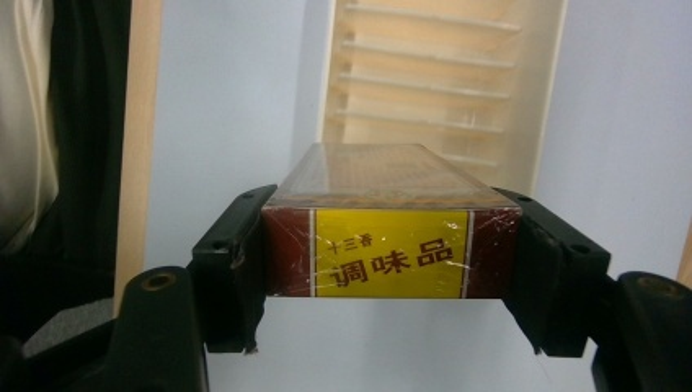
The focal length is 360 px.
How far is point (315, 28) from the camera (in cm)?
29.9
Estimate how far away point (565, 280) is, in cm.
6.8
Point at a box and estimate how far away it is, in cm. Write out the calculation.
Pixel: (387, 227)
Endpoints: (263, 219), (518, 222)
Size in pixels = sqrt((518 - 263)**2 + (222 - 219)**2) = 255 px
True size ~ 5.8 cm
Depth = focal length * true size / size in pixels = 360 * 5.8 / 255 = 8.2 cm
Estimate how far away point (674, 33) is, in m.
0.311
